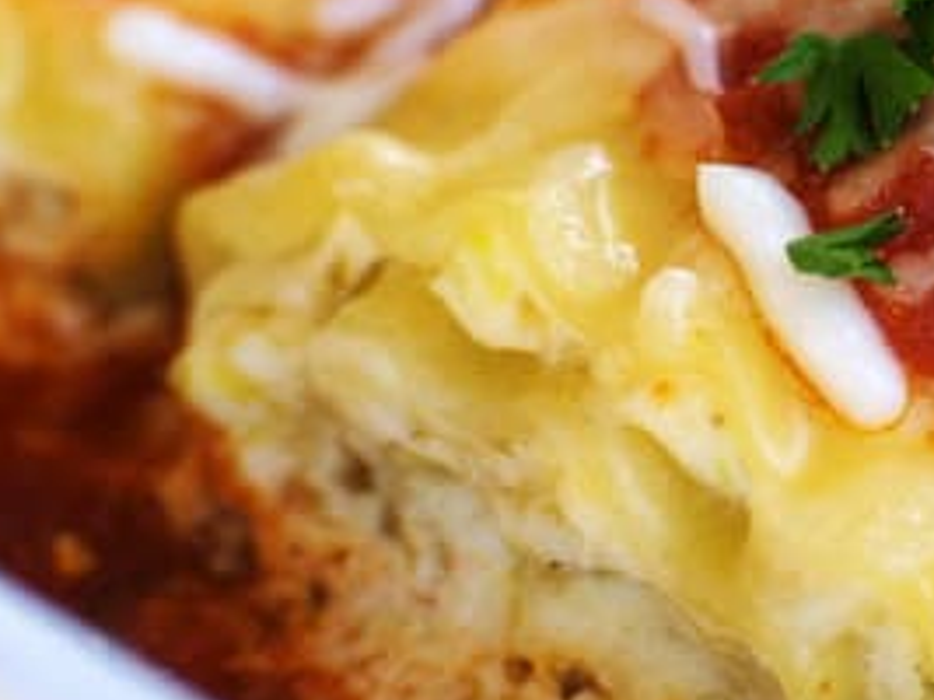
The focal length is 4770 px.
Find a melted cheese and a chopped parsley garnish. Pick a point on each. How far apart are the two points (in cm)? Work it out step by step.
Melted cheese: pixel (802, 299), depth ≈ 24.1 cm
Chopped parsley garnish: pixel (890, 61), depth ≈ 24.7 cm
Gap in the image plane ≈ 1.3 cm
Depth gap = 24.7 − 24.1 = 0.6 cm
Total distance = √(gap in the image plane² + depth gap²) = √(1.3² + 0.6²) = 1.4 cm
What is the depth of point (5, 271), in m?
0.288
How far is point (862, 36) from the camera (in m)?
0.250
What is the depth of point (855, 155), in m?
0.247
